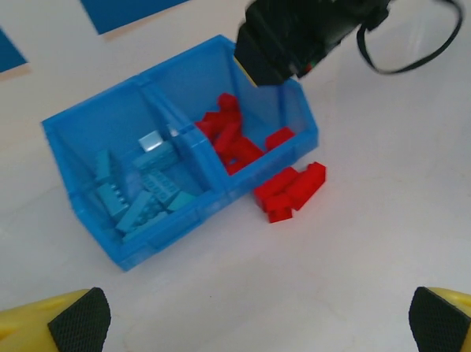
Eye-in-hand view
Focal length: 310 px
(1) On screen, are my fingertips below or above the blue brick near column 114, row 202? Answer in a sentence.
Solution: In the shot, the fingertips are below the blue brick near column 114, row 202.
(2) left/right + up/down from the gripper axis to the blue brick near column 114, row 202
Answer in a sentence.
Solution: To center the blue brick near column 114, row 202 on the tool axis, the gripper moves 0.194 meters to the left and 0.130 meters down.
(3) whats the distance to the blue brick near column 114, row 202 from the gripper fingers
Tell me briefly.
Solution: Around 0.383 meters, I'd say.
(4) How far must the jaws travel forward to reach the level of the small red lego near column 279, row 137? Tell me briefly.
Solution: Approximately 0.368 meters.
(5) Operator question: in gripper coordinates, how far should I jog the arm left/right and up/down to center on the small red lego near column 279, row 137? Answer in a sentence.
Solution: It's 0.034 meters to the right and 0.056 meters down in the gripper's frame.
